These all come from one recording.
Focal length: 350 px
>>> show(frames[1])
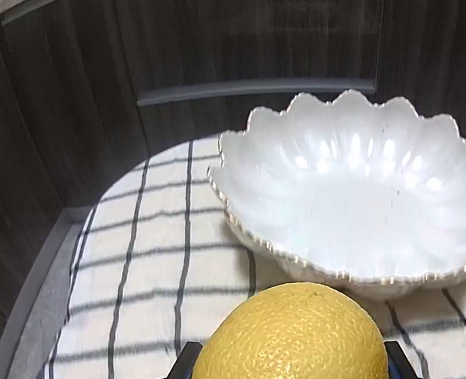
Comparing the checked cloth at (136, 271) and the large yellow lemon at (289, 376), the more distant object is the checked cloth.
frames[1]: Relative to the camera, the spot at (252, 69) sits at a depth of 78.7 centimetres.
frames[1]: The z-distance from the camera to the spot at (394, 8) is 63.7 centimetres.
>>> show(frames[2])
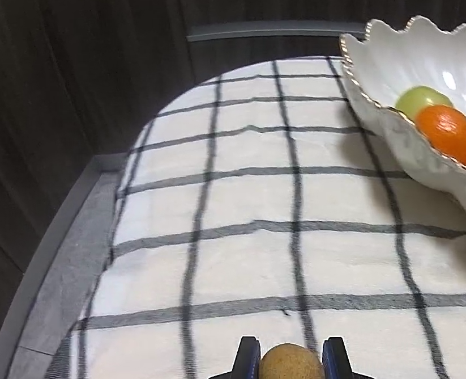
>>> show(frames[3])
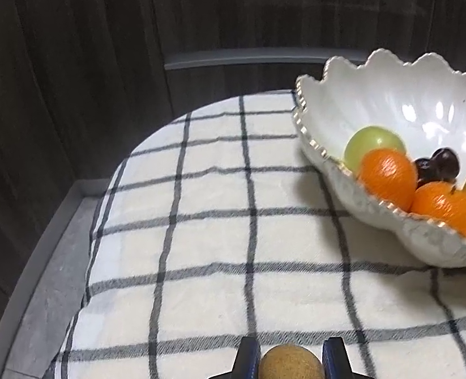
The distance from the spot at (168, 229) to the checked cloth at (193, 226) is 1.9 centimetres.
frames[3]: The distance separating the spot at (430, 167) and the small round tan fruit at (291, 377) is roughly 20.5 centimetres.
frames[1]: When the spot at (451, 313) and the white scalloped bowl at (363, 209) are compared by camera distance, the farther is the white scalloped bowl at (363, 209).
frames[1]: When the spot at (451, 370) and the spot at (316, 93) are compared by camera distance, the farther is the spot at (316, 93).
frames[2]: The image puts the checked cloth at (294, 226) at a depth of 20.2 centimetres.
